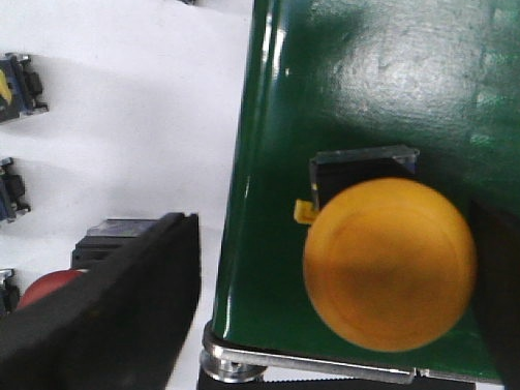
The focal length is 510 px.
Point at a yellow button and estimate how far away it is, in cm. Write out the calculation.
Pixel: (389, 257)
Edge pixels: (390, 178), (390, 351)
Size in pixels = 351 - 178 = 173 px
Actual size ≈ 3.8 cm
Depth = focal length * actual size / size in pixels = 510 * 3.8 / 173 = 11.2 cm
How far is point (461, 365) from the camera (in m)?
0.195
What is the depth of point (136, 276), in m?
0.088
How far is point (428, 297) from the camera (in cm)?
11.2
